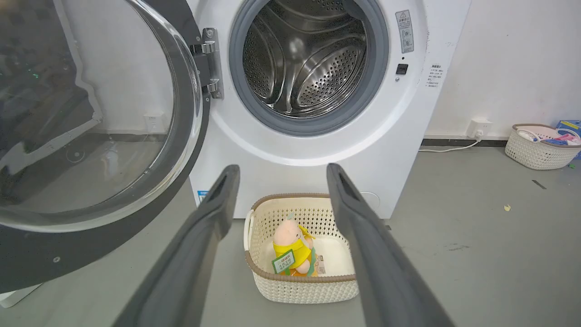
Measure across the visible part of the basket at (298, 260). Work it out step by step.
Physical span ≈ 26.0 cm
Opposite edges: (285, 194), (308, 303)
Span in the image = √((308 - 285)² + (303 - 194)²) = 111 px
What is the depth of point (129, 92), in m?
0.31
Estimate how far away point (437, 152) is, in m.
1.14
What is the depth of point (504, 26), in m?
0.89
